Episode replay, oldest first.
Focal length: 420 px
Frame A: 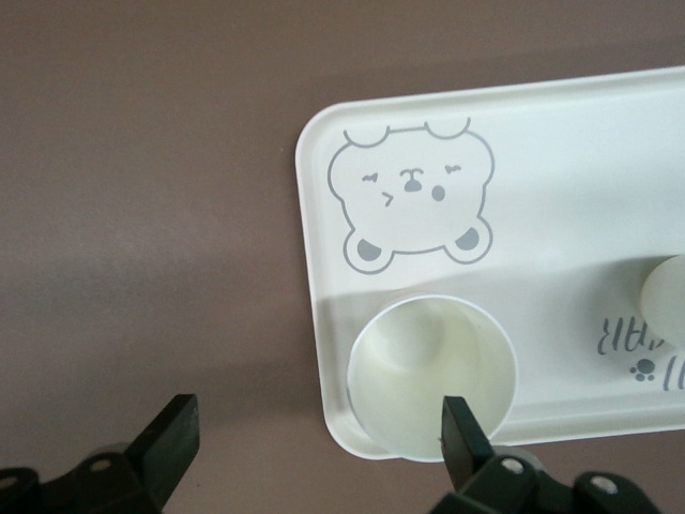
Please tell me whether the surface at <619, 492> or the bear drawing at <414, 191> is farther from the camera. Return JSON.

{"estimate": "bear drawing at <414, 191>"}

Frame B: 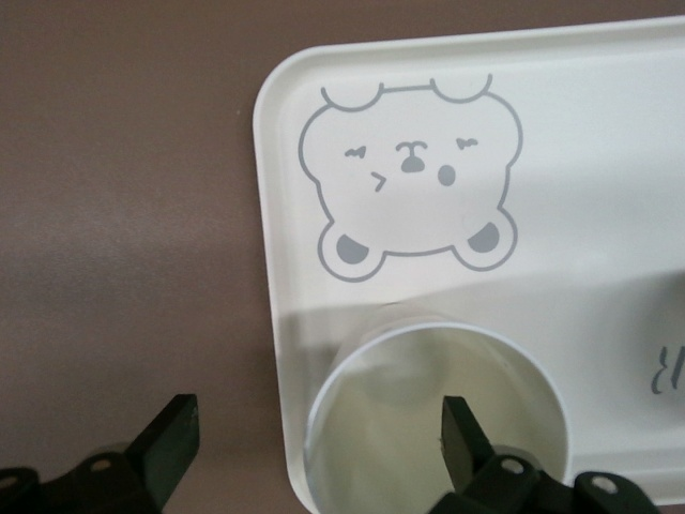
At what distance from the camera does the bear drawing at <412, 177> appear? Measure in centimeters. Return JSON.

{"estimate_cm": 19.3}

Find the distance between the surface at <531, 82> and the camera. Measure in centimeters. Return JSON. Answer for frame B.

{"estimate_cm": 19.0}

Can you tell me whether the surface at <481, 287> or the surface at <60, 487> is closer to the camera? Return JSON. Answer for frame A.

{"estimate": "surface at <60, 487>"}

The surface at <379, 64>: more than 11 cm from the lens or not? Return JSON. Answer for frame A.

{"estimate": true}

